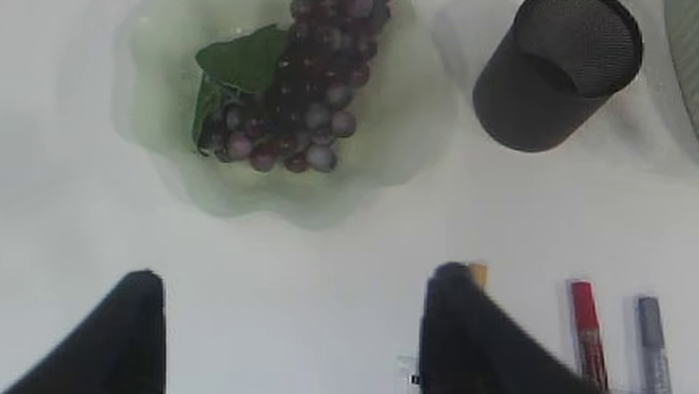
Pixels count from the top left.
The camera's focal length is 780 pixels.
Measured sideways from the fingers, the position of the green leaf at 241,64 is 0.031 m left.
The TCP must translate sideways to align with the grape at 321,159, by 0.024 m right.
The axial distance from the jaws to the grape at 321,159 is 0.389 m.
The forward offset of the green leaf at 241,64 from the gripper's fingertips along the tool axis is 0.410 m.
